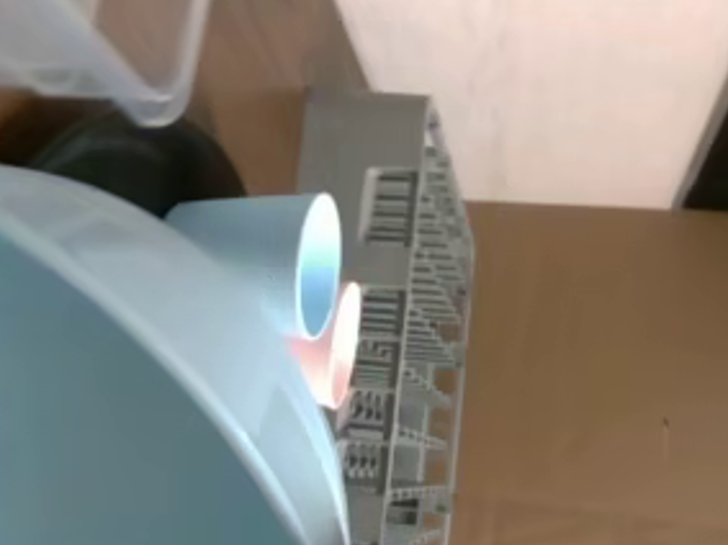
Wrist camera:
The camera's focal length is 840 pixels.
Prompt: From where this photo was taken, how far away is the spot at 407,186?
A: 153 mm
B: 317 mm
C: 657 mm
Response: C: 657 mm

Prompt: What's the range from the camera to the spot at 659,191?
A: 394 mm
B: 669 mm
C: 1935 mm
D: 1138 mm
Response: D: 1138 mm

Prompt: What's the range from the camera to the spot at 726,209?
A: 621 mm
B: 1167 mm
Response: B: 1167 mm

Prompt: Okay, how far behind the spot at 330,281 does the spot at 646,487 sit?
A: 2651 mm
B: 1261 mm
C: 5572 mm
D: 600 mm
Response: D: 600 mm

Prompt: How far from the camera would you say the spot at 513,410 is?
A: 1130 mm
B: 523 mm
Response: A: 1130 mm

